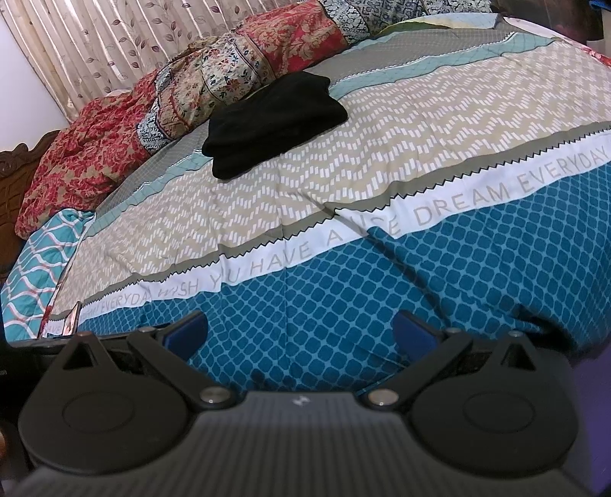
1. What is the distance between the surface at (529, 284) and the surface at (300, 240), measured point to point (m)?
0.200 meters
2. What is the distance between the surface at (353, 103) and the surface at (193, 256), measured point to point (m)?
0.333 meters
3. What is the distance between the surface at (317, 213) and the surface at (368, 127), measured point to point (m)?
0.155 meters
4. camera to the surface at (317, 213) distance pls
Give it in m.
0.281 meters
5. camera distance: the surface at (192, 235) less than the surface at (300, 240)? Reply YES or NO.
NO
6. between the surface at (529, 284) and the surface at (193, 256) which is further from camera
the surface at (193, 256)
